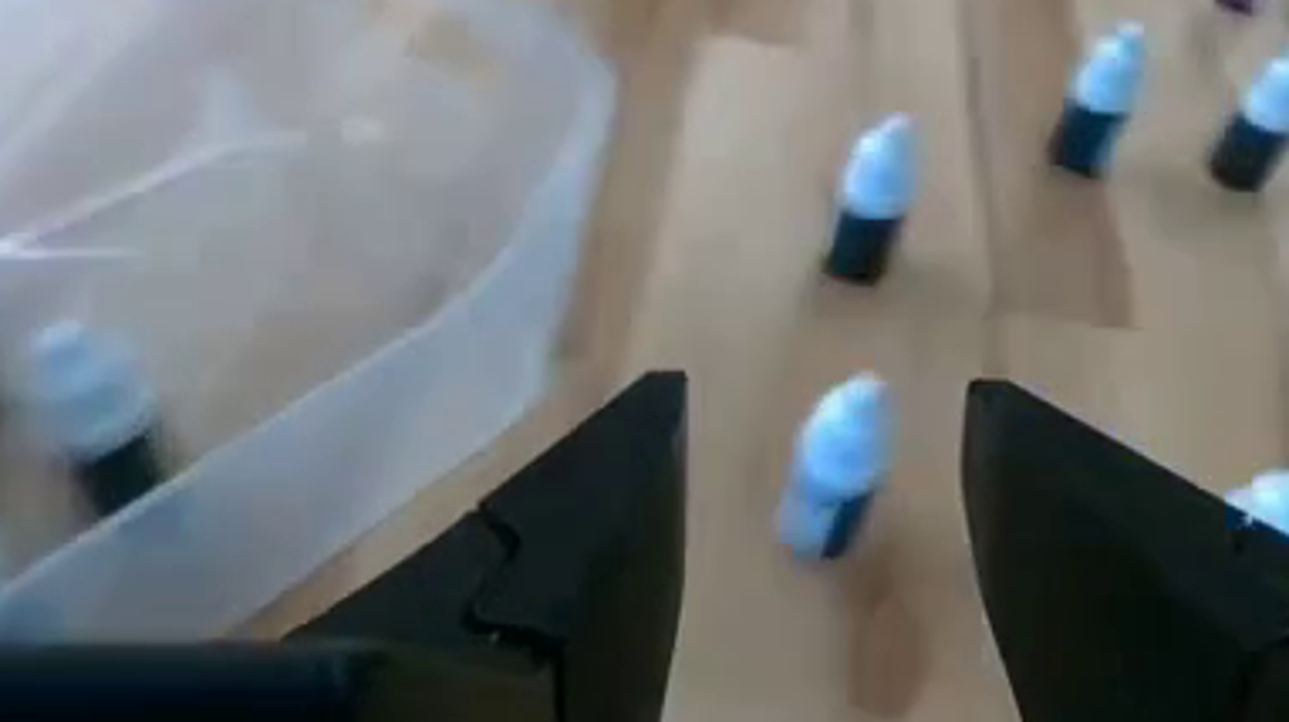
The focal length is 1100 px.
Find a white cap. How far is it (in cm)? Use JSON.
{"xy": [885, 150], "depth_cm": 28.3}
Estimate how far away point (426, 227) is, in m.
0.294
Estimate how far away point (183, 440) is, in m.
0.238
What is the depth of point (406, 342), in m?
0.260
